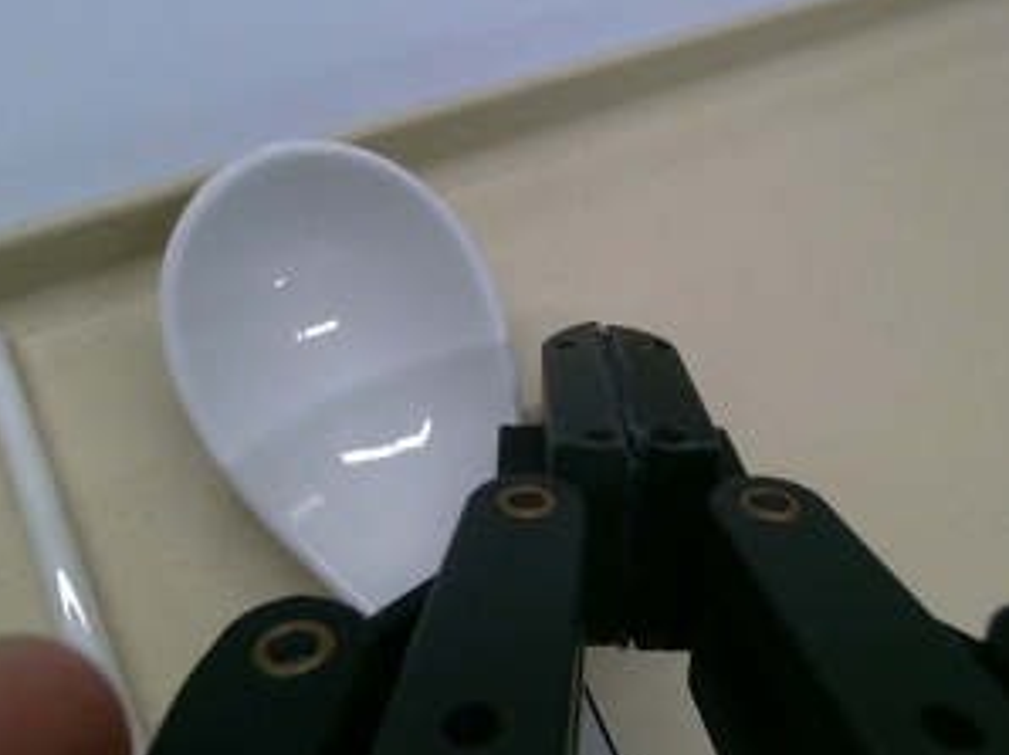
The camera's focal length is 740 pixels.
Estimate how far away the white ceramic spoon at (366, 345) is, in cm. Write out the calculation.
Physical size ≈ 4.3 cm
Opposite edges: (211, 449), (482, 269)
Size in the image = √((482 − 211)² + (449 − 269)²) = 325 px
Distance = focal length × physical size ÷ size in the image = 740 × 4.3 ÷ 325 = 9.8 cm
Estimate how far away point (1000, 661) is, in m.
0.055
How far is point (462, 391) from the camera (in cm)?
10.7
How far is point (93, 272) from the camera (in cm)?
10.2
